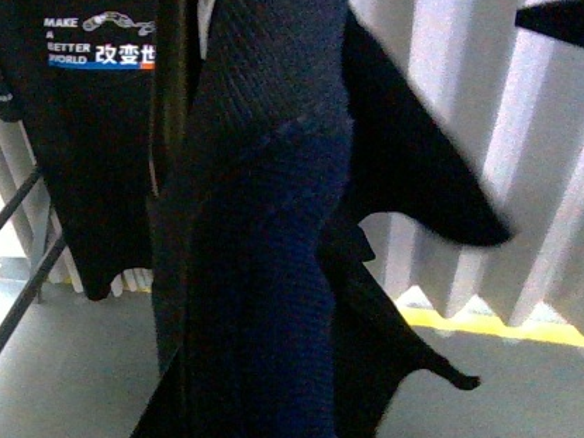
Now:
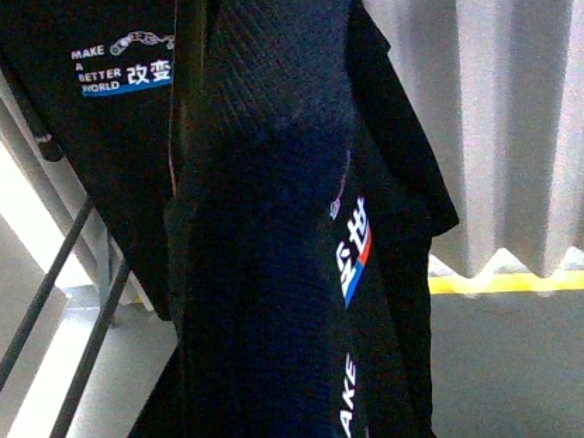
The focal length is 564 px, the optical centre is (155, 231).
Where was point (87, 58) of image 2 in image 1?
[60, 28]
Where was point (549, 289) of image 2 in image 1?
[448, 328]
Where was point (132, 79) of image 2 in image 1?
[100, 58]
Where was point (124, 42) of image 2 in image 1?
[98, 20]
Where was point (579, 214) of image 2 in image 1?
[485, 264]
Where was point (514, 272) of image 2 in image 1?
[421, 308]
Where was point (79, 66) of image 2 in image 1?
[50, 34]
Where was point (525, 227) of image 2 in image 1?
[438, 268]
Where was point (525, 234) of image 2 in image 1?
[437, 275]
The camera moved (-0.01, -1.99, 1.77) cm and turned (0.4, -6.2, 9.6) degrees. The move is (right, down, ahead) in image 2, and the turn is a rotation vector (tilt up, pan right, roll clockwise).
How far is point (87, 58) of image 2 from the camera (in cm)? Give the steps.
Match in image 1: (60, 28)
Lens distortion: small
With the camera's turn undone = (60, 28) rotated by (-0.4, 6.2, -9.6) degrees = (90, 49)
Parallax in y = 49 − 58 = -9 px, too small to triangulate
Depth ≈ 82.3 cm
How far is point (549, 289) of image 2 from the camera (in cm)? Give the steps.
Match in image 1: (448, 328)
Lens distortion: small
With the camera's turn undone = (448, 328) rotated by (-0.4, 6.2, -9.6) degrees = (544, 280)
Parallax in y = 280 − 289 = -9 px, too small to triangulate
Depth ≈ 139.3 cm
